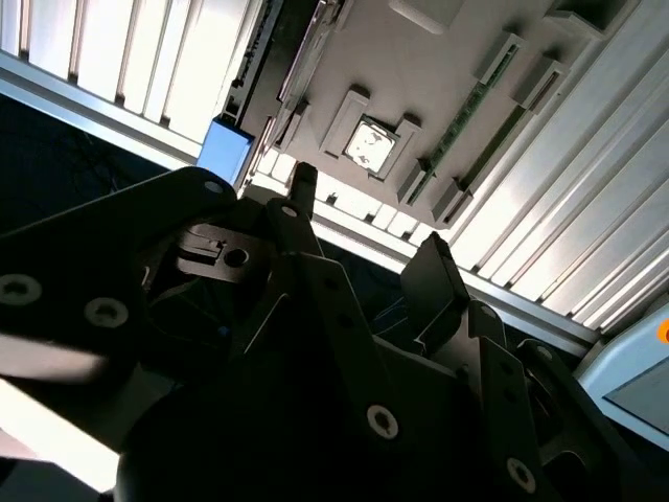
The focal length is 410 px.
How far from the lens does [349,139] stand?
33.9 cm

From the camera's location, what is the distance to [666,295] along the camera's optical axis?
1.317 ft

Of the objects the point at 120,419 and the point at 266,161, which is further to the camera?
the point at 266,161

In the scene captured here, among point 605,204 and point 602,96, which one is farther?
point 605,204

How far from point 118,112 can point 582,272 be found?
45.3 centimetres

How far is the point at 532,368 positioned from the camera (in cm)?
11.5

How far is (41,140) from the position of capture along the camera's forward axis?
1.248 metres

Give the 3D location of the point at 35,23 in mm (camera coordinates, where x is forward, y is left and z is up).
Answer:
(319, 232, 176)

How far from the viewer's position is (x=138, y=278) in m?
0.073

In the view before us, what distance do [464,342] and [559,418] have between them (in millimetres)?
29

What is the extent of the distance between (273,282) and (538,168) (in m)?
0.326

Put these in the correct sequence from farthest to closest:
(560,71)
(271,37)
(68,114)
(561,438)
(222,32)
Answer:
(68,114) > (222,32) > (560,71) > (271,37) > (561,438)

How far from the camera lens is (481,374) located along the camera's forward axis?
0.089 m

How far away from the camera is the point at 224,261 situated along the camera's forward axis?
0.339ft

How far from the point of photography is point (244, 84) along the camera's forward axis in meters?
0.183

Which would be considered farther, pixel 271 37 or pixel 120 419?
pixel 271 37

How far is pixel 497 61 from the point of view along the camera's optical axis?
28.4 centimetres

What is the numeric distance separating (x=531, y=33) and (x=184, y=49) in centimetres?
26.0

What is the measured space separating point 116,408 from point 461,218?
35.8 cm

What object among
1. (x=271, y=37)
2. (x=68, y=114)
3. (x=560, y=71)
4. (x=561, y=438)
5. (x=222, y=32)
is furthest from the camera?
(x=68, y=114)

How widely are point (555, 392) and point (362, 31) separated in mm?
275

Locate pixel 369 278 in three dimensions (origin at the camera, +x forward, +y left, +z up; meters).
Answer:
(1.450, -0.127, -0.104)

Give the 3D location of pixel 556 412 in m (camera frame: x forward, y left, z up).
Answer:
(0.104, -0.057, -0.042)
